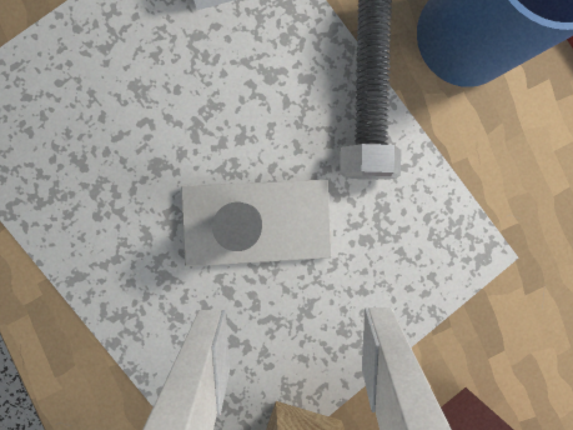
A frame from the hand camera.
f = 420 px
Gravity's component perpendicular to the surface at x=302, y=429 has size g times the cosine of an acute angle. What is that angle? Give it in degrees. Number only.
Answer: 90
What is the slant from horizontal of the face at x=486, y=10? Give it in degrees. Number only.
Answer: 90
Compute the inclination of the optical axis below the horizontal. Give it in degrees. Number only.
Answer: 87
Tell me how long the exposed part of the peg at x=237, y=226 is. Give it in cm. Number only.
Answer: 4.7
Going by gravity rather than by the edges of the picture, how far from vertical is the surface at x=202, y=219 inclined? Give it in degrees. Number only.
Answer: 90
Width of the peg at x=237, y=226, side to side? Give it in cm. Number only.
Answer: 2.3
